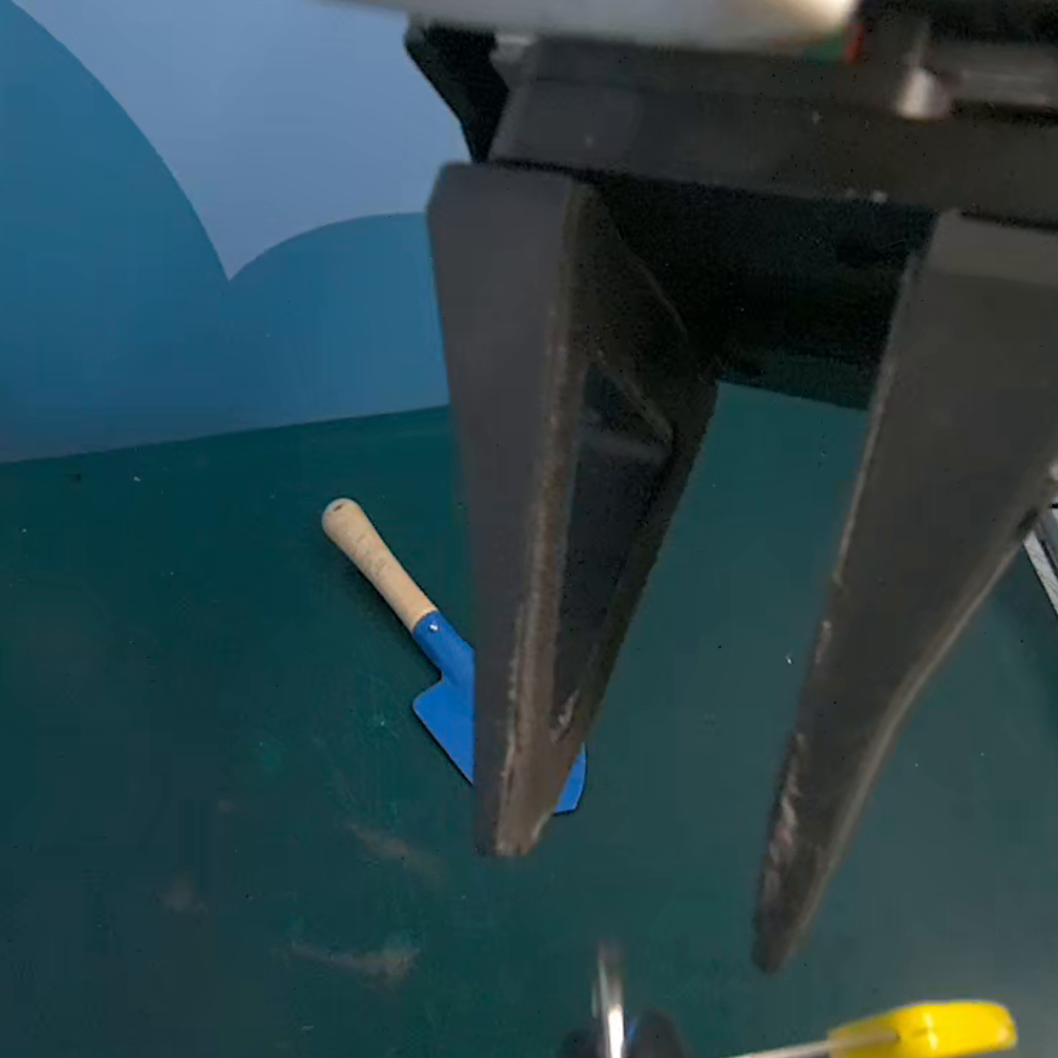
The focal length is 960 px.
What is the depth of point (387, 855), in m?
0.43
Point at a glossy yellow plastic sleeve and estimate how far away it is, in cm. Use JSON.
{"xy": [910, 1038], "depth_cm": 35.6}
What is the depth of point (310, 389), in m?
0.63
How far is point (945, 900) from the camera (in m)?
0.40
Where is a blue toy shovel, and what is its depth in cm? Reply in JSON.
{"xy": [444, 704], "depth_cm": 46.7}
